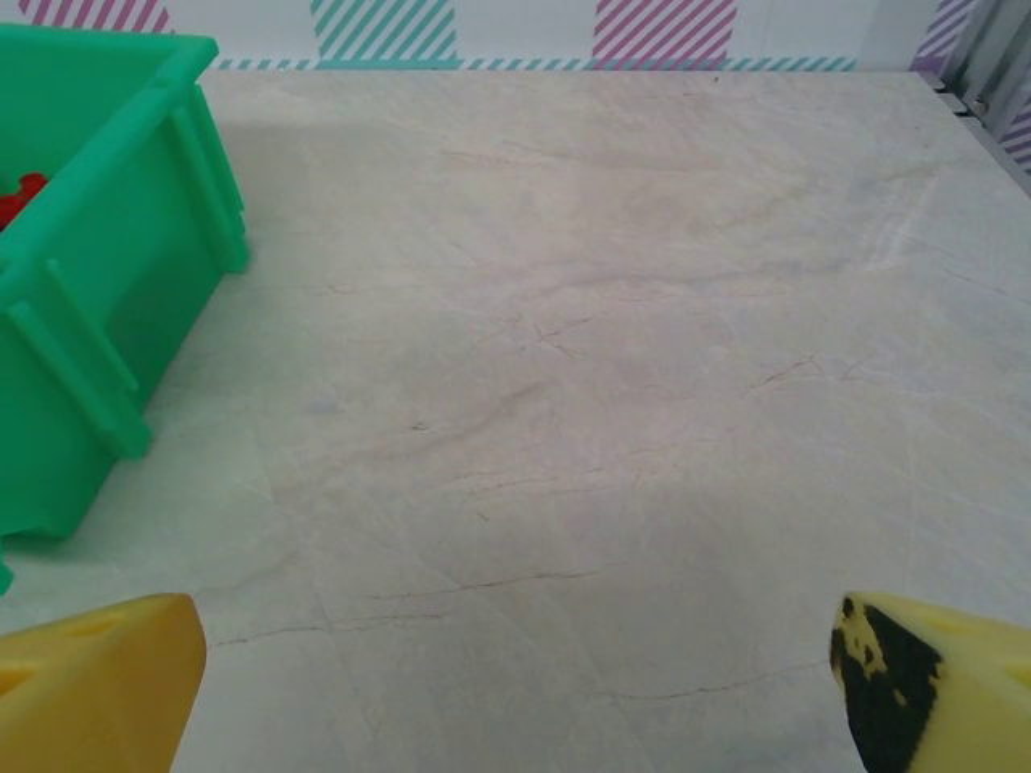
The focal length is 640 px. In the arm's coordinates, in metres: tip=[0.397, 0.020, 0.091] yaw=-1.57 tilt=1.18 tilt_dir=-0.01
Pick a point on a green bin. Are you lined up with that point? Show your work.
Green bin: pixel (97, 306)
Going straight down, the gripper lands at: (510, 748)
Gap right in the picture ≈ -0.118 m
Gap up in the picture ≈ 0.102 m
Picture right, in the arm's axes = (cos(yaw), sin(yaw)) = (cos(-1.57), sin(-1.57)) = (0.001, -1.000)
Picture up, in the arm's axes = (-sin(yaw), cos(yaw)) = (1.000, 0.001)
Move = gap right × picture right + gap up × picture up = -0.118 × (0.001, -1.000) + 0.102 × (1.000, 0.001) = (0.102, 0.118) m
New position = tip + move = (0.397, 0.020) + (0.102, 0.118) = (0.499, 0.138) m
Length of the move = √(0.102² + 0.118²) = 0.156 m
Lined up (within 0.02 m)? 0.156 ≥ 0.02, so no
